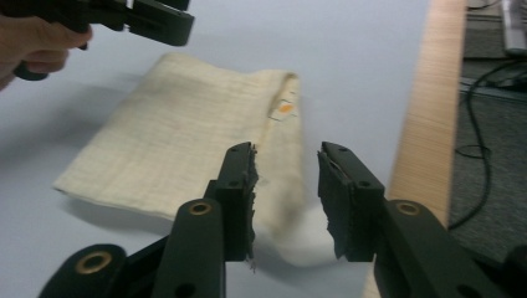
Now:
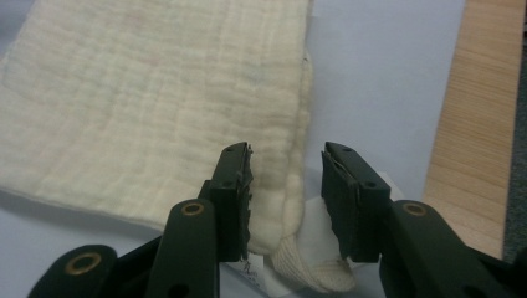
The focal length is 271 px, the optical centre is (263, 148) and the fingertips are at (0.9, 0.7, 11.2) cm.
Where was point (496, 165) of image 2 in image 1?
[439, 196]
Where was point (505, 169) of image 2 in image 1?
[445, 199]
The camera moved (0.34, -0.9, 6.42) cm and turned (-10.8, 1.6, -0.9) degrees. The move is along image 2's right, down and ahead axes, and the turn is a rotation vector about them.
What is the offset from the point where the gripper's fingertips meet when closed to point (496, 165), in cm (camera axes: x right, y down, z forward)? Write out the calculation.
Same point in image 1: (439, 196)
Lens distortion: small
Without the rotation = (439, 196) rotated by (10.8, -1.6, 0.9) degrees = (425, 147)
Shift in x = 425 - 496 = -71 px
Pixels from centre = 425 - 263 = 162 px
Depth = (focal length * move right - pixels from centre * move ahead) / shift = (271 * 0.34 - 162 * 6.42) / (-71) = (92.14 - 1040.04) / (-71) = -947.9 / (-71) = 13.4 cm
Right of the camera: about 11.7 cm
Down from the camera: about 0.9 cm
From the fingertips = (right, down, depth) - fingertips = (11.7, 0.9, 13.4) - (0.9, 0.7, 11.2) = (10.8, 0.2, 2.2) cm
Between the fingers? no
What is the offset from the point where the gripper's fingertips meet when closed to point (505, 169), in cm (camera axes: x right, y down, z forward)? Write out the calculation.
Same point in image 1: (445, 199)
Lens distortion: small
Without the rotation = (445, 199) rotated by (10.8, -1.6, 0.9) degrees = (431, 150)
Shift in x = 431 - 505 = -74 px
Pixels from centre = 431 - 263 = 168 px
Depth = (focal length * move right - pixels from centre * move ahead) / shift = (271 * 0.34 - 168 * 6.42) / (-74) = (92.14 - 1078.56) / (-74) = -986.42 / (-74) = 13.3 cm
Right of the camera = (x - centre x) * depth / focal length = (505 - 263) * 13.3 / 271 = 11.9 cm
Down from the camera = (y - centre y) * depth / focal length = (169 - 148) * 13.3 / 271 = 1.0 cm
From the fingertips = (right, down, depth) - fingertips = (11.9, 1.0, 13.3) - (0.9, 0.7, 11.2) = (11.0, 0.3, 2.1) cm
Between the fingers? no
